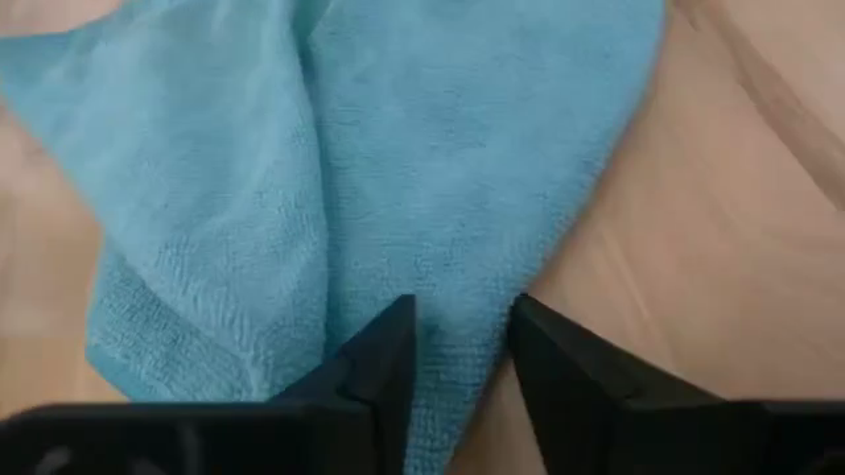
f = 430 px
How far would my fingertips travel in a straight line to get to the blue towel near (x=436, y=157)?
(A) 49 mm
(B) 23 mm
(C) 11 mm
A
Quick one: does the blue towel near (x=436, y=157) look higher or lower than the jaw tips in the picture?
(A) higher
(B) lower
A
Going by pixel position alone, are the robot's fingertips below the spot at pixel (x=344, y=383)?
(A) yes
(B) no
B
